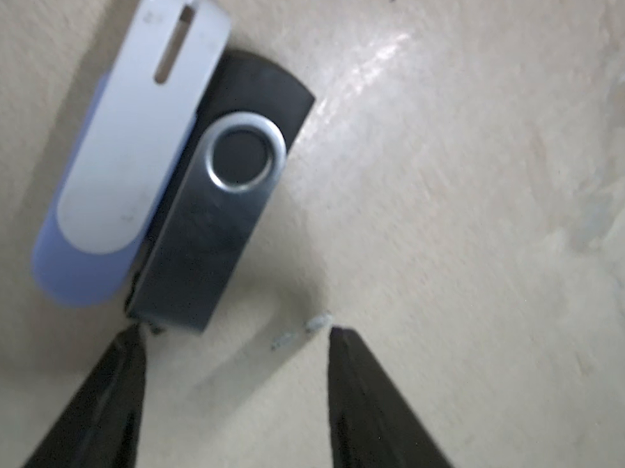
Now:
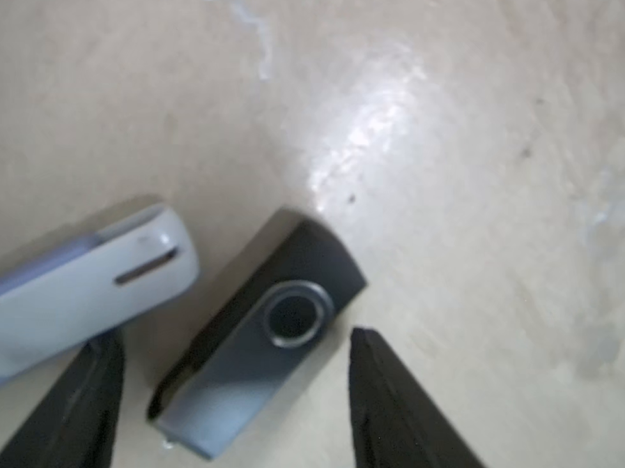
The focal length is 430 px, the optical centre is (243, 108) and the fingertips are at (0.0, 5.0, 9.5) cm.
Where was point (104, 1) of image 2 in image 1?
out of view
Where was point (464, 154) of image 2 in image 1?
out of view
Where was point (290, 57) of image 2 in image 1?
out of view
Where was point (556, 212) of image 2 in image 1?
[587, 61]
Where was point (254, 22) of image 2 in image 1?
out of view
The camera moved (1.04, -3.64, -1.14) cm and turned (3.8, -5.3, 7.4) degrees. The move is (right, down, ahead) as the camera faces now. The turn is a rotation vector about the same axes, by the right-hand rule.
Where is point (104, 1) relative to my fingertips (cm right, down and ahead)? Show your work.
Match in image 1: out of view, so can't triangulate
Estimated depth ≈ 7.8 cm
Right of the camera = (x - centre x) · depth / focal length = (104 - 243) · 7.8 / 430 = -2.5 cm
Down from the camera = (y - centre y) · depth / focal length = (1 - 108) · 7.8 / 430 = -1.9 cm
From the fingertips = (right, down, depth) - fingertips = (-2.5, -1.9, 7.8) - (0.0, 5.0, 9.5) = (-2.5, -6.9, -1.7) cm
If I closed now, would that point be between the fingertips? no
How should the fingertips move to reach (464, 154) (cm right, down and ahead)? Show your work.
Match in image 1: out of view, so can't triangulate
Estimated depth ≈ 9.4 cm
Right of the camera = (x - centre x) · depth / focal length = (464 - 243) · 9.4 / 430 = 4.8 cm
Down from the camera = (y - centre y) · depth / focal length = (154 - 108) · 9.4 / 430 = 1.0 cm
From the fingertips = (right, down, depth) - fingertips = (4.8, 1.0, 9.4) - (0.0, 5.0, 9.5) = (4.8, -4.0, -0.1) cm
If I closed now, would that point be between the fingertips? no
